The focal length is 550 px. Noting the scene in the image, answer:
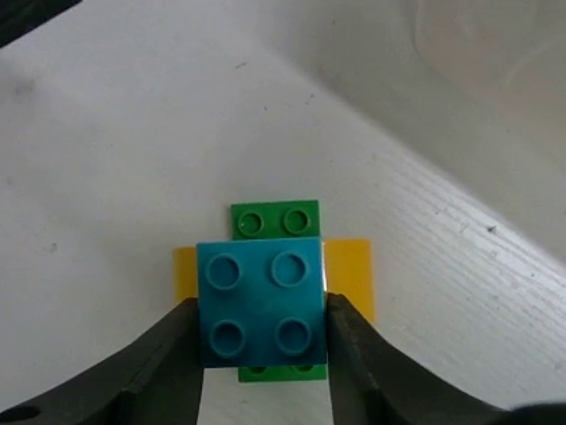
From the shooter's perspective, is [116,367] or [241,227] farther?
[241,227]

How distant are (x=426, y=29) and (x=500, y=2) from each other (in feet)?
0.154

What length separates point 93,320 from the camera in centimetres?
20.5

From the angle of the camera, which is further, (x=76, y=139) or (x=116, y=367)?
(x=76, y=139)

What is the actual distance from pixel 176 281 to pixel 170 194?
33mm

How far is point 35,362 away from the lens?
0.673 ft

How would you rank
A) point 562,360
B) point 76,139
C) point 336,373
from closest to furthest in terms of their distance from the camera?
point 336,373 < point 562,360 < point 76,139

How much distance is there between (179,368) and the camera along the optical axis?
109 millimetres

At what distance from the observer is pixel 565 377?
18.9cm

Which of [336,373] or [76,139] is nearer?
[336,373]

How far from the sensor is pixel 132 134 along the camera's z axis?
21.0cm

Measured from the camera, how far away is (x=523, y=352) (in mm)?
191

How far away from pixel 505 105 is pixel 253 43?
94 mm

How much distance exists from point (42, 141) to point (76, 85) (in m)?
0.026

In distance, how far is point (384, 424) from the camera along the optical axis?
6.6 cm

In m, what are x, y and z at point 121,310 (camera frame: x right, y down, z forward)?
(-0.061, 0.037, 0.204)

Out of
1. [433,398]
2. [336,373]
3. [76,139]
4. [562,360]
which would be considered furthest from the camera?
[76,139]

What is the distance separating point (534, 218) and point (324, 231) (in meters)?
0.075

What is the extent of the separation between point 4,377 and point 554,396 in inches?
7.99

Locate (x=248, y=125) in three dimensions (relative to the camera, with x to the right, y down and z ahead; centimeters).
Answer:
(-1.3, -3.2, 20.7)

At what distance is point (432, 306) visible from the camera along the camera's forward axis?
0.195m

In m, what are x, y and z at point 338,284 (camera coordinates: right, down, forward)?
(0.018, 0.024, 0.178)

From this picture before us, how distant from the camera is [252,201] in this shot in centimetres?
20.4
